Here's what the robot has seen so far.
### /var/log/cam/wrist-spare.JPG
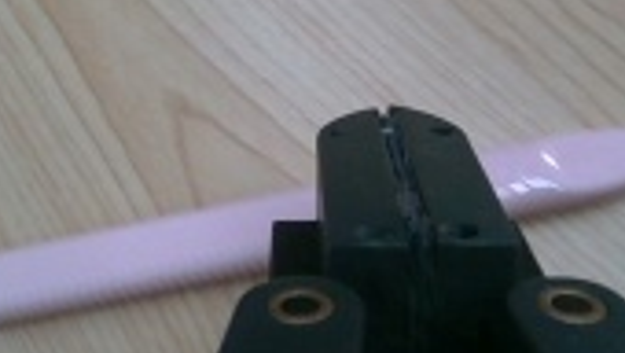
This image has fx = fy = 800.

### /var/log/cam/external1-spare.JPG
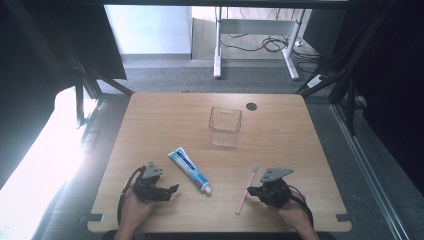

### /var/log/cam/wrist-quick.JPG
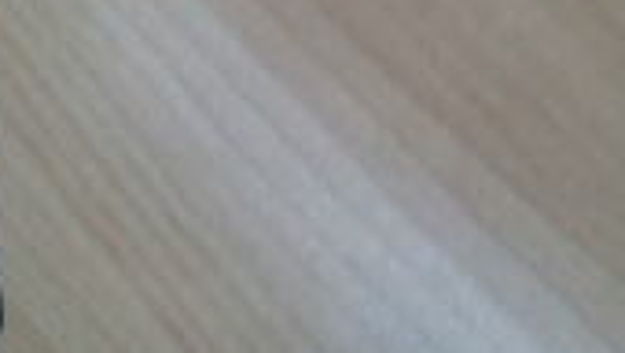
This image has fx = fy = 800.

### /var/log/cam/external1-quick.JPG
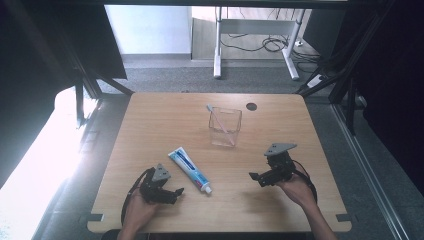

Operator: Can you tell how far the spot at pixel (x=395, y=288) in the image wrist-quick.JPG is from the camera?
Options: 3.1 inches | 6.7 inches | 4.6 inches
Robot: 6.7 inches
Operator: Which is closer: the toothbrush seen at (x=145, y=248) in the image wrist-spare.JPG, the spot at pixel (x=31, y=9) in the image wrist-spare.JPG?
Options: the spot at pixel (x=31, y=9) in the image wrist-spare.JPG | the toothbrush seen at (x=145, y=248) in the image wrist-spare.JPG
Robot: the toothbrush seen at (x=145, y=248) in the image wrist-spare.JPG
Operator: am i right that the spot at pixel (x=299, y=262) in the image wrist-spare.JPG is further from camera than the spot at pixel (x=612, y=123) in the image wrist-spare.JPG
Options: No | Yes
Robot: No
